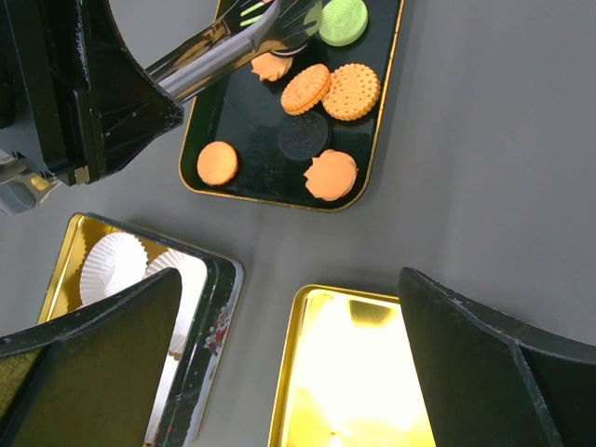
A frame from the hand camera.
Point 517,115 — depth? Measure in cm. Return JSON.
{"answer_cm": 26.1}
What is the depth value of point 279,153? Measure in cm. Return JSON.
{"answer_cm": 32.6}
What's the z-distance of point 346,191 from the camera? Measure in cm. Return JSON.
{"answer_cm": 28.2}
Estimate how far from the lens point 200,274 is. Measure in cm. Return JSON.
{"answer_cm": 31.3}
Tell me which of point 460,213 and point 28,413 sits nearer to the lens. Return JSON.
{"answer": "point 28,413"}
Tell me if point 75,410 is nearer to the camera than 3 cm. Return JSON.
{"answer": false}
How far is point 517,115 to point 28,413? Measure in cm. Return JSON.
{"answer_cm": 30.7}
